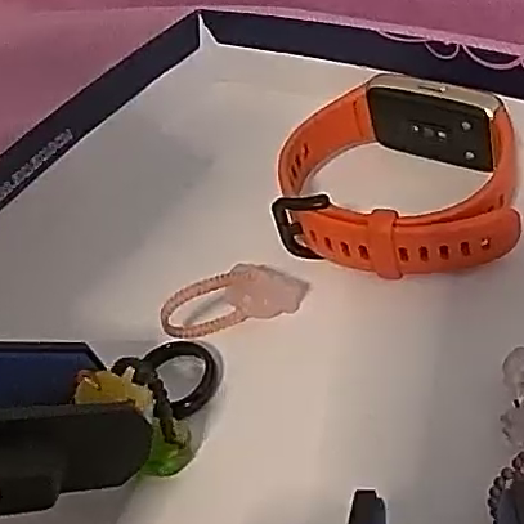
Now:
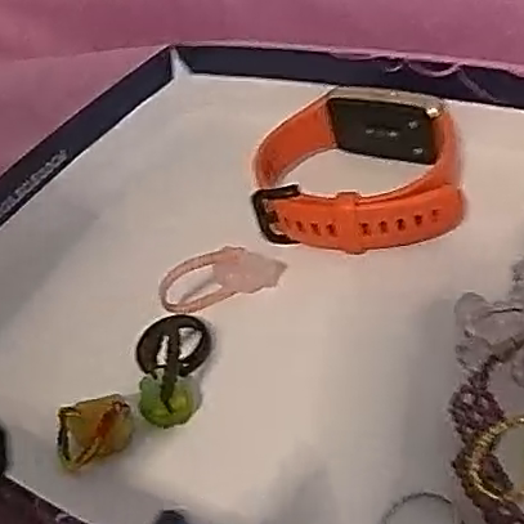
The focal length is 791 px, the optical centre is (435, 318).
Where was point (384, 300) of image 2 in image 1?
[420, 337]
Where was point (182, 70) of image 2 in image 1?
[208, 39]
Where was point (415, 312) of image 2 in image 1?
[455, 356]
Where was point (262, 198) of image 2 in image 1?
[285, 208]
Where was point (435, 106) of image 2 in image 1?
[494, 106]
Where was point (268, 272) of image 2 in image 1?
[288, 294]
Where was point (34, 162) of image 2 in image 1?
[34, 143]
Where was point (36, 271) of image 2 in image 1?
[32, 267]
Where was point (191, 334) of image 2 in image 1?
[195, 365]
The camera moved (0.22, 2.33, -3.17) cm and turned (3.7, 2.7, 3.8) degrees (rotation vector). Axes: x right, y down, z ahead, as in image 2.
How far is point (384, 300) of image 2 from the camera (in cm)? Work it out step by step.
Same point in image 1: (420, 337)
Lens distortion: small
Without the rotation = (420, 337) rotated by (-3.7, -2.7, -3.8) degrees = (386, 391)
Disparity in y = 391 − 300 = 91 px
Pixels from centre = 391 − 318 = 73 px
Depth = (focal length × move down − pixels from centre × move ahead) / disparity = (791 × 2.33 − 73 × (-3.17)) / 91 = (1843.03 − (-231.41)) / 91 = 2074.44 / 91 = 22.8 cm
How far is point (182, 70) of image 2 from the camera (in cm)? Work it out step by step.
Same point in image 1: (208, 39)
Lens distortion: too large to triangulate
Depth ≈ 30.2 cm
